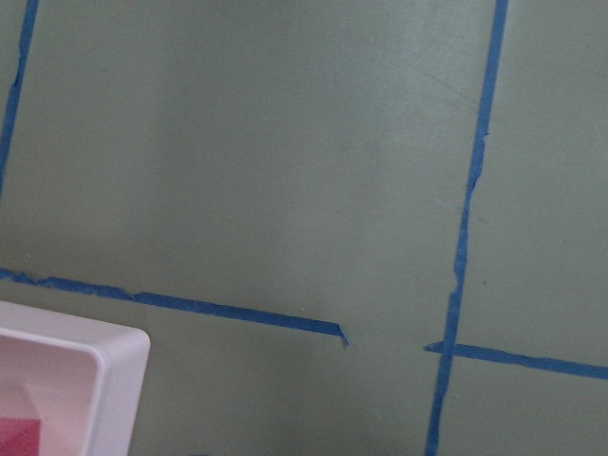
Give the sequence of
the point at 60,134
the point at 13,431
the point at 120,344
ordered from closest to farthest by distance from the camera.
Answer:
the point at 120,344 < the point at 13,431 < the point at 60,134

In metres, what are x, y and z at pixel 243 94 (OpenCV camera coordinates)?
(-0.053, -0.113, 0.376)

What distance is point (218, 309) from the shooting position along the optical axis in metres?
0.37

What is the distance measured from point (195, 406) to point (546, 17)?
0.44 metres

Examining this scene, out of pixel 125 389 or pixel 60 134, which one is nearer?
pixel 125 389

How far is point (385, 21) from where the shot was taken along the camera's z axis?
376 mm

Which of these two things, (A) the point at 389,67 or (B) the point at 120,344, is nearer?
(B) the point at 120,344

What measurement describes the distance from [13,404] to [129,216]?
183 millimetres

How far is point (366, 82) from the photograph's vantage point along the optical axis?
374 mm

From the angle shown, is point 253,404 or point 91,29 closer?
point 253,404

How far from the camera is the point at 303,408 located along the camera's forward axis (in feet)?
1.18

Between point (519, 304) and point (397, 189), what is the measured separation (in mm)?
136

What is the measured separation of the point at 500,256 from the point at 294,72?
231 millimetres

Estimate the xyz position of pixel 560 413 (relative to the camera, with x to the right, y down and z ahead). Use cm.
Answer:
(20.7, 15.1, 35.3)

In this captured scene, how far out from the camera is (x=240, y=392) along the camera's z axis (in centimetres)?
36.1

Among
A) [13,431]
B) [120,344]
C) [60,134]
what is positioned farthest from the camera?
[60,134]

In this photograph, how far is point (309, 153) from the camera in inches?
14.62

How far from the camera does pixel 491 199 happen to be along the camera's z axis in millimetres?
365

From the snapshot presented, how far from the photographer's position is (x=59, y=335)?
0.27 m

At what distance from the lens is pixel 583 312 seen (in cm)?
35.8

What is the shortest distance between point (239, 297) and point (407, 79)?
232mm

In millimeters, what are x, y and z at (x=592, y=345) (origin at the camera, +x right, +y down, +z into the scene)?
(234, 97, 356)

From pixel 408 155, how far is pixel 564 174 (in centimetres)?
13.0
